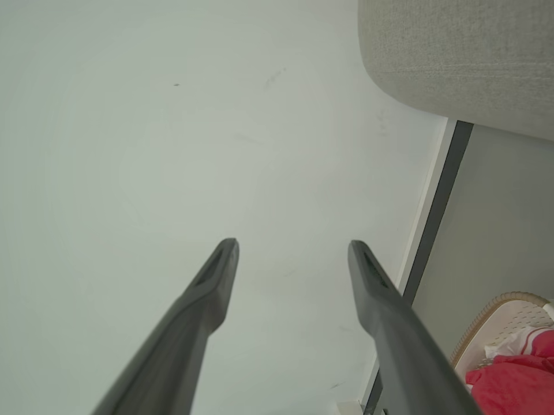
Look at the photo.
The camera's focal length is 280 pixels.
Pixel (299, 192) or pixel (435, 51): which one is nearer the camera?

Pixel (435, 51)

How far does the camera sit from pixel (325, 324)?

Roughly 0.786 meters

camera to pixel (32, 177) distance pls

Roughly 0.550 meters

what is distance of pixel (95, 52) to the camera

Roughly 0.485 meters

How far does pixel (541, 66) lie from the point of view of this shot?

Roughly 0.145 meters

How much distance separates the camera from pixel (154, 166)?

Roughly 0.568 meters

